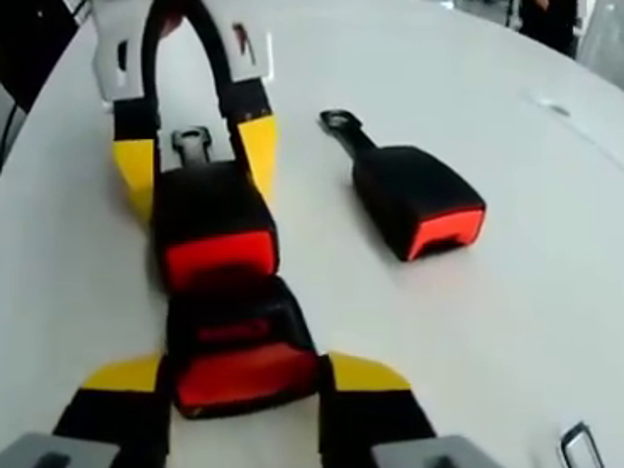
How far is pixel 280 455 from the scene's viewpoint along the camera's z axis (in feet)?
0.34

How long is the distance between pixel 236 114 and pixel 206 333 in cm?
11.1

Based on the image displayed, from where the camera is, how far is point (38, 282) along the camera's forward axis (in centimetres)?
13.8

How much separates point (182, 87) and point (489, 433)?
0.37 meters

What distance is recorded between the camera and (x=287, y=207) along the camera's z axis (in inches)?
7.74

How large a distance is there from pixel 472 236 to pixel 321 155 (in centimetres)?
11.6

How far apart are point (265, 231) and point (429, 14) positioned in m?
0.91

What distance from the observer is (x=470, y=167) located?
24.9cm

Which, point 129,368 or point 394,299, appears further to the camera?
point 394,299

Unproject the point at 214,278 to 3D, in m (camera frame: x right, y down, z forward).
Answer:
(-0.037, 0.018, 0.133)

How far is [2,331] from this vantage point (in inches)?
4.48

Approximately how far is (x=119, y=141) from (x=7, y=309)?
103 mm

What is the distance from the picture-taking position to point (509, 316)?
0.15m

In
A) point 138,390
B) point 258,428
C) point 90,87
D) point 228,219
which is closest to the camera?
point 138,390

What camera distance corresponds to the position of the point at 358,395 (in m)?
0.09

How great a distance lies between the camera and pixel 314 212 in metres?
0.20

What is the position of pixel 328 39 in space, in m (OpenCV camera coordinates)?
(0.036, -0.289, 0.485)

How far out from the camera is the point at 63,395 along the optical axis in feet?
0.34

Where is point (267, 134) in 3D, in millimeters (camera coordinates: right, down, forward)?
(-22, -50, 176)

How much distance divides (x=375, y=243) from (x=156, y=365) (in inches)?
4.83

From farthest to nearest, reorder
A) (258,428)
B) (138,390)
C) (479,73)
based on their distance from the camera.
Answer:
(479,73), (258,428), (138,390)

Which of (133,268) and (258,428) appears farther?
(133,268)

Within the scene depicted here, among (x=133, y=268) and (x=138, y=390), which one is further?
(x=133, y=268)
